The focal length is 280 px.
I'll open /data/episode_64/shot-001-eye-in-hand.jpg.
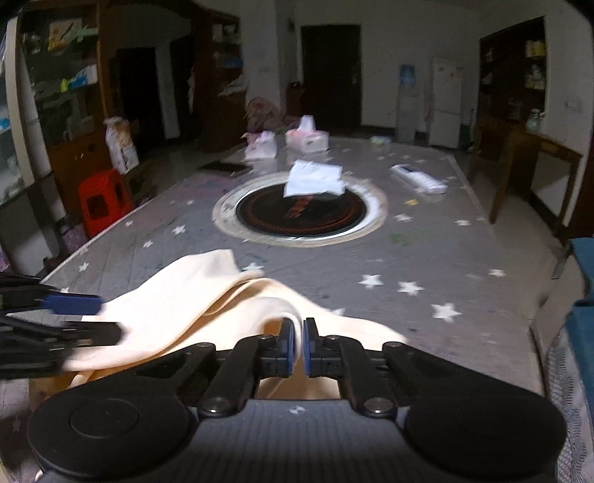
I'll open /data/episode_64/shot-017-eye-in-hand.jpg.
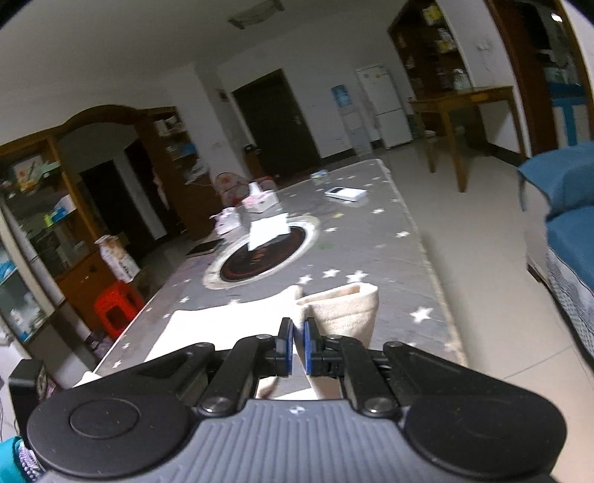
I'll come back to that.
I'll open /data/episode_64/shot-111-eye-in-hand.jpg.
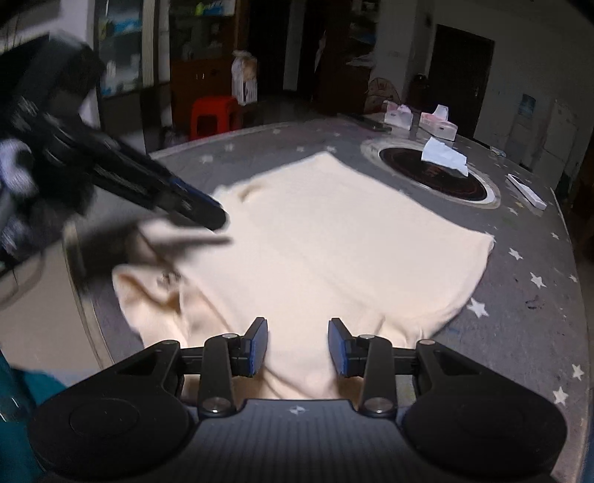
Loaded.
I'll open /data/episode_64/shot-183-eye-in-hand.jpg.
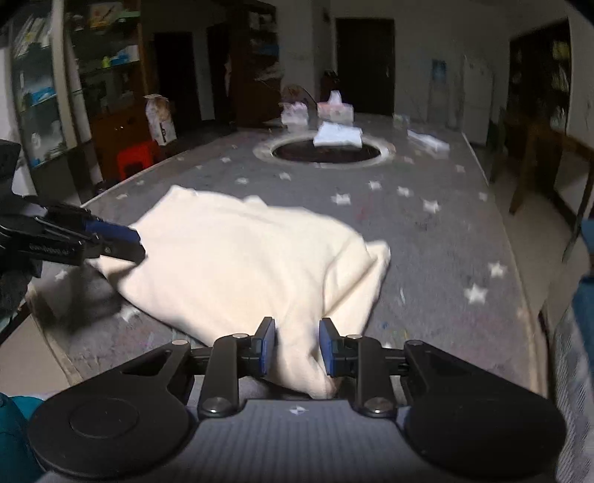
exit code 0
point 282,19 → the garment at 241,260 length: 4.7 m.
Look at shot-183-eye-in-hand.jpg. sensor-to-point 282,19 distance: 3.1 m.
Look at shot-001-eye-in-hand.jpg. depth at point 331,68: 3.9 m.
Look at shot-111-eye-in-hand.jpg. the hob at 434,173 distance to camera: 0.5 m.
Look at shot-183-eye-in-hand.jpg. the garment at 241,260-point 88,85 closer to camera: The garment at 241,260.
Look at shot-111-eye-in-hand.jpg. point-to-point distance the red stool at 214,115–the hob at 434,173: 1.8 m.
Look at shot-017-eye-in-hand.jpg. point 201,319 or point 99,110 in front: Point 201,319.
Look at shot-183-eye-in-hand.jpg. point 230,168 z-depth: 0.5 m.
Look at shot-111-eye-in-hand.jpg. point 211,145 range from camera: 0.5 m.
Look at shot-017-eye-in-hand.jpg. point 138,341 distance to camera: 0.5 m.
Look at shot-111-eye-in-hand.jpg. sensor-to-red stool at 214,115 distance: 1.8 m.
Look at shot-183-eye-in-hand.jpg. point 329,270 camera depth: 0.2 m.
